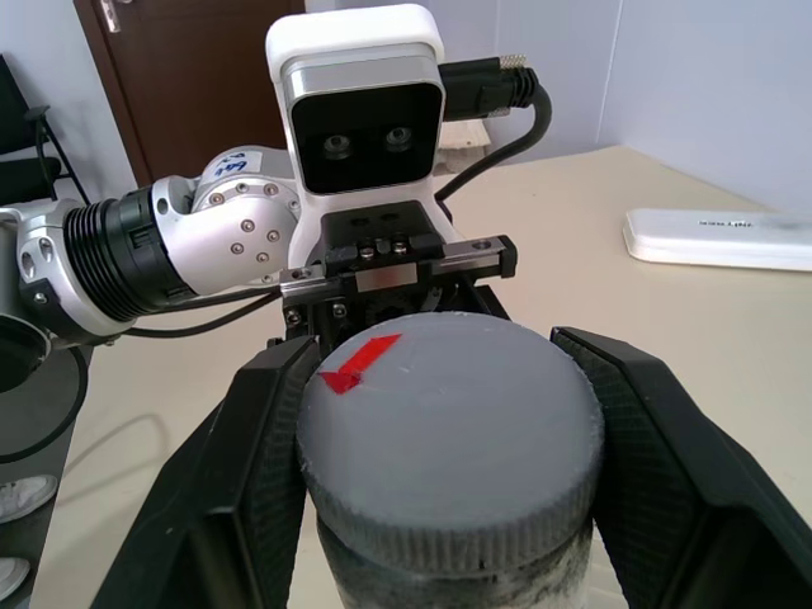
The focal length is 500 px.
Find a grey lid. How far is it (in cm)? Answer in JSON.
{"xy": [452, 466], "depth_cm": 6.9}
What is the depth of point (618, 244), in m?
0.579
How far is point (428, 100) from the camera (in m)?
0.134
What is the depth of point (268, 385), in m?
0.073
